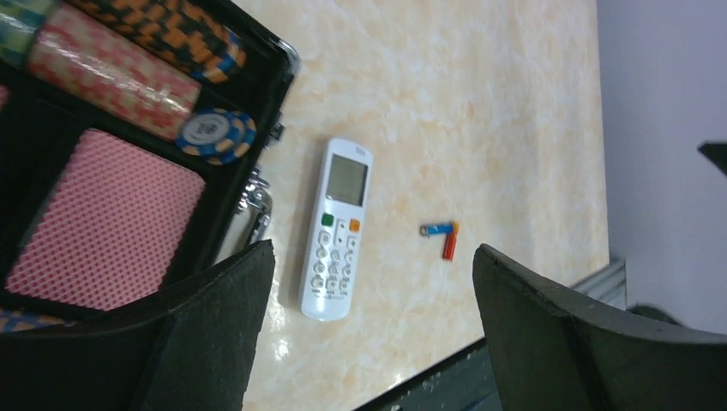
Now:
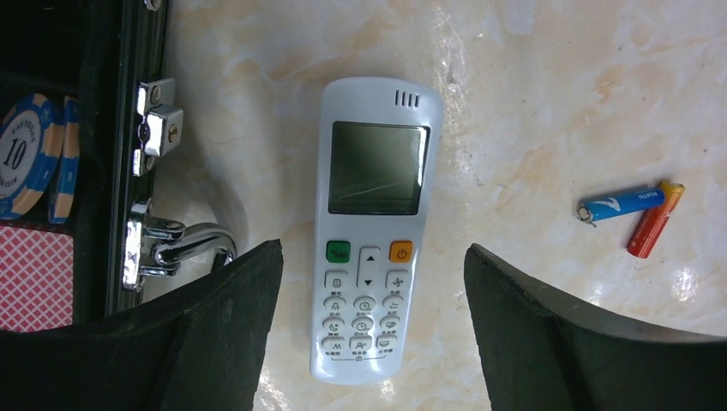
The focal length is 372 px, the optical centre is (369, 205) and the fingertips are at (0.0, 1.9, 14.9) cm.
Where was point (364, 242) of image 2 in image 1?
[339, 217]
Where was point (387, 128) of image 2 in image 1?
[353, 162]
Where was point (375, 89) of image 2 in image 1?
[348, 144]
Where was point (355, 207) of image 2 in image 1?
[337, 197]
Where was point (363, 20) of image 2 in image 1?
[338, 121]
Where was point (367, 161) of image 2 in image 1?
[344, 176]
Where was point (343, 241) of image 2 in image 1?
[330, 215]
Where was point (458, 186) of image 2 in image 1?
[371, 207]
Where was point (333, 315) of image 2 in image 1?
[320, 261]
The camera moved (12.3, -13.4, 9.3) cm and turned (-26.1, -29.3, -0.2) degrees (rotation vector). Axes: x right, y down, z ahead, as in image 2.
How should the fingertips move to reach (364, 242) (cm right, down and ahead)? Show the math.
Match in image 1: (339, 217)
Lens distortion: small
Without the rotation = (339, 217) rotated by (26.1, 29.3, 0.2) degrees = (552, 25)
Disparity in y = 25 - 242 = -217 px
Pixels from centre = 25 - 205 = -180 px
Depth = (focal length * move down - pixels from centre * move ahead) / disparity = (372 * (-13.4) - (-180) * 9.3) / (-217) = (-4984.8 - (-1674)) / (-217) = -3310.8 / (-217) = 15.3 cm
Right of the camera = (x - centre x) * depth / focal length = (364 - 369) * 15.3 / 372 = -0.2 cm
Down from the camera = (y - centre y) * depth / focal length = (242 - 205) * 15.3 / 372 = 1.5 cm
Offset = (right, down, depth) - fingertips = (-0.2, 1.5, 15.3) - (0.0, 1.9, 14.9) = (-0.2, -0.4, 0.4) cm
Is that point where the fingertips would close? maybe
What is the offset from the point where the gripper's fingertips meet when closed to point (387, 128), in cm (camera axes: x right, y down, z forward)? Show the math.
Match in image 1: (353, 162)
Lens distortion: small
Without the rotation = (353, 162) rotated by (26.1, 29.3, 0.2) degrees = (580, -59)
Disparity in x = 580 - 387 = 193 px
Pixels from centre = 580 - 369 = 211 px
Depth = (focal length * move right - pixels from centre * move ahead) / disparity = (372 * 12.3 - 211 * 9.3) / 193 = (4575.6 - 1962.3) / 193 = 2613.3 / 193 = 13.5 cm
Right of the camera = (x - centre x) * depth / focal length = (387 - 369) * 13.5 / 372 = 0.7 cm
Down from the camera = (y - centre y) * depth / focal length = (128 - 205) * 13.5 / 372 = -2.8 cm
Offset = (right, down, depth) - fingertips = (0.7, -2.8, 13.5) - (0.0, 1.9, 14.9) = (0.7, -4.7, -1.4) cm
Is that point where the fingertips would close? no
